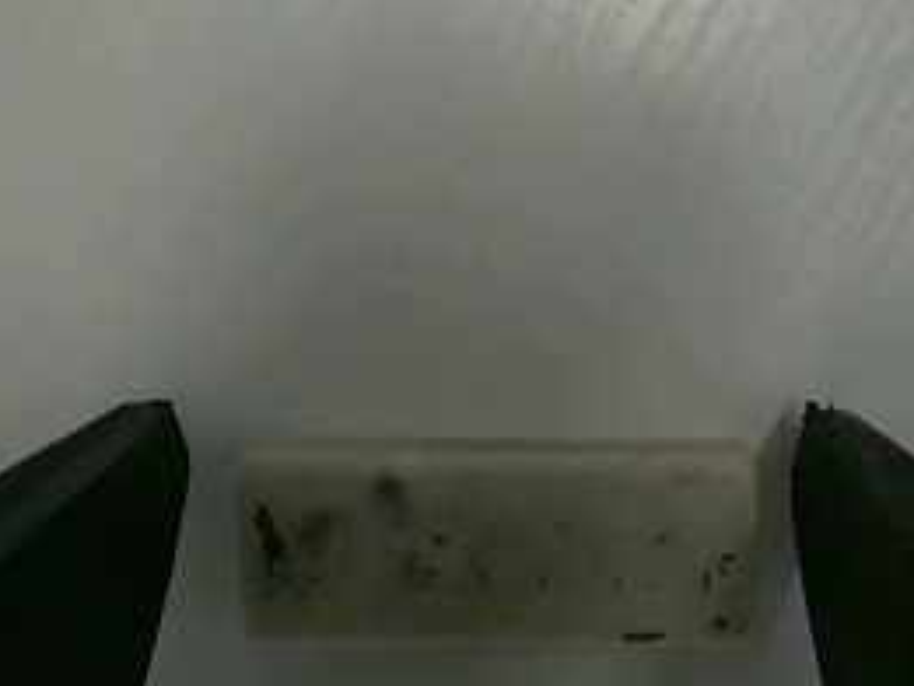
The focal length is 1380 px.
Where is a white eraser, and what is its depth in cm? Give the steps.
Pixel: (481, 540)
Opposite edges: (243, 542), (751, 542)
Span in the image = 751 - 243 = 508 px
True span ≈ 5.2 cm
Depth = focal length · true span / span in the image = 1380 · 5.2 / 508 = 14.1 cm
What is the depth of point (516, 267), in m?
0.15
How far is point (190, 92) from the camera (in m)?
0.14
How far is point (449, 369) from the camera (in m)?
0.15
